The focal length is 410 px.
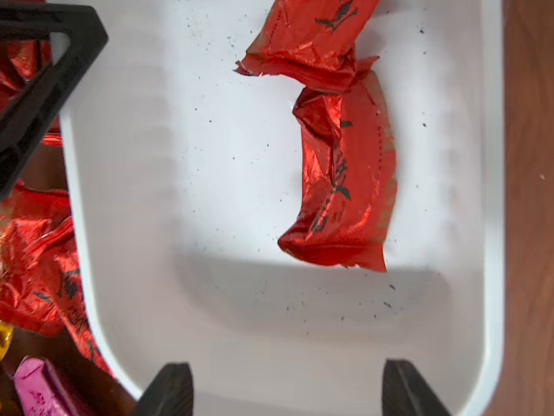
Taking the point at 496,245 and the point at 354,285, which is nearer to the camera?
the point at 496,245

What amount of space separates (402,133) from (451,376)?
0.10 meters

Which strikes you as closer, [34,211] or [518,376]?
[518,376]

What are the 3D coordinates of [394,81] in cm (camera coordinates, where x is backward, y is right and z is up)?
(-18.5, 5.4, 5.5)

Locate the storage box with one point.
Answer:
(491,112)

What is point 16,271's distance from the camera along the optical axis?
0.768 ft

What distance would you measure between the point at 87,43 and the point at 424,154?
6.02 inches

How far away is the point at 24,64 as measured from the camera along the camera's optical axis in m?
0.23

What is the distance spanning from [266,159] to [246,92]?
0.03m

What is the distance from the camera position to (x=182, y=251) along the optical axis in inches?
9.35

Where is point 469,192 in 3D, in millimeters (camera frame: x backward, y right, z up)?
(-187, 88, 8)

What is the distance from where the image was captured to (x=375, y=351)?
213 mm

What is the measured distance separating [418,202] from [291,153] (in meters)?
0.07

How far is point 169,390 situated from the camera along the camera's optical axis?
0.299 ft

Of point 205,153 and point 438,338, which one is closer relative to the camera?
point 438,338

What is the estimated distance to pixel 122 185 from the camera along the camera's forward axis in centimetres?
20.4

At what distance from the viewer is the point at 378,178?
0.18 m

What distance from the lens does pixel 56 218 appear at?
0.23 m
